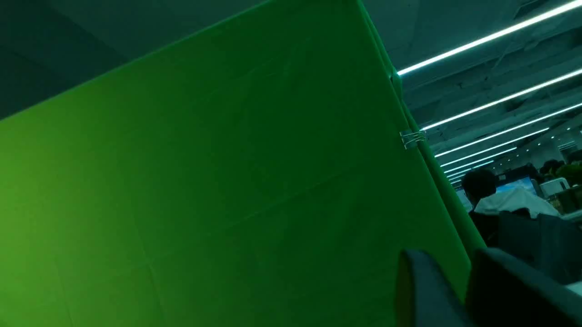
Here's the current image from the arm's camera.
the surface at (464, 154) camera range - 641.1cm
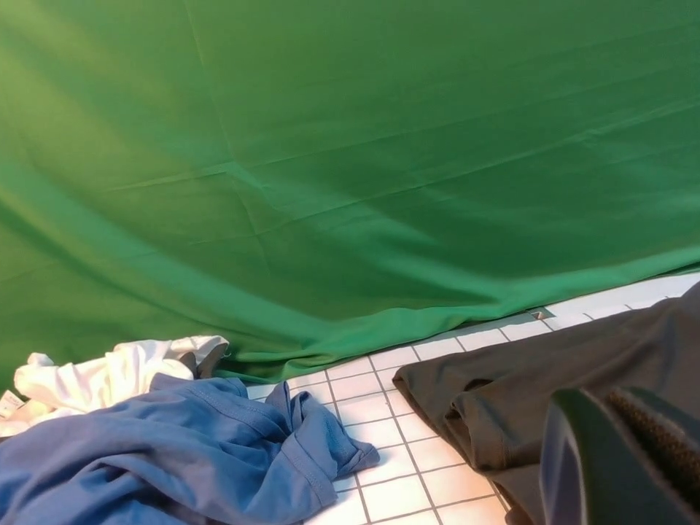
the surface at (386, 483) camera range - 50.8cm
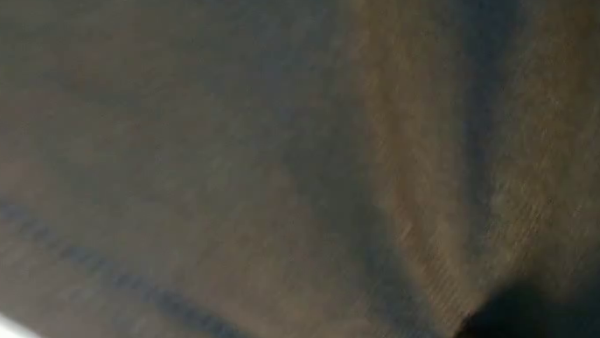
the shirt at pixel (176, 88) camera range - 11.4cm
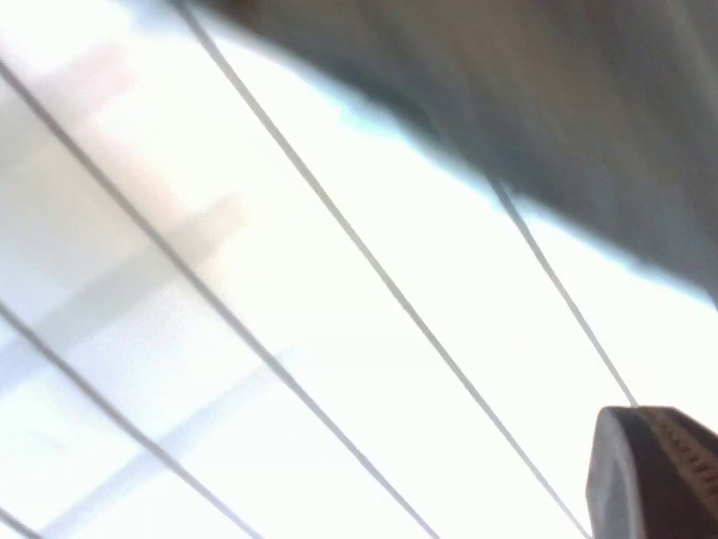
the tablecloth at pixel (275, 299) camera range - 19.5cm
